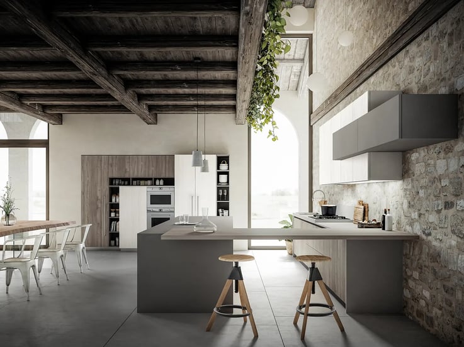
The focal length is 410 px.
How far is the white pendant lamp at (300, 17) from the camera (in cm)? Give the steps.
Edges: (298, 5), (298, 26)
Physical span ≈ 29.5 cm
Span in the image = 26 - 5 = 21 px
Depth = focal length * physical span / span in the image = 410 * 29.5 / 21 = 576.0 cm
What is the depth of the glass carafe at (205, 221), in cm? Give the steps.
Edges: (205, 207), (205, 233)
Physical span ≈ 27.3 cm
Span in the image = 233 - 207 = 26 px
Depth = focal length * physical span / span in the image = 410 * 27.3 / 26 = 430.5 cm
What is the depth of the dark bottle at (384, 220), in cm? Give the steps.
Edges: (385, 208), (382, 230)
Physical span ≈ 23.9 cm
Span in the image = sqrt((385 - 382)^2 + (230 - 208)^2) = 22 px
Depth = focal length * physical span / span in the image = 410 * 23.9 / 22 = 445.4 cm
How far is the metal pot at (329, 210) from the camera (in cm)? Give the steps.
Edges: (321, 210), (336, 210)
Physical span ≈ 24.2 cm
Span in the image = 336 - 321 = 15 px
Depth = focal length * physical span / span in the image = 410 * 24.2 / 15 = 661.5 cm
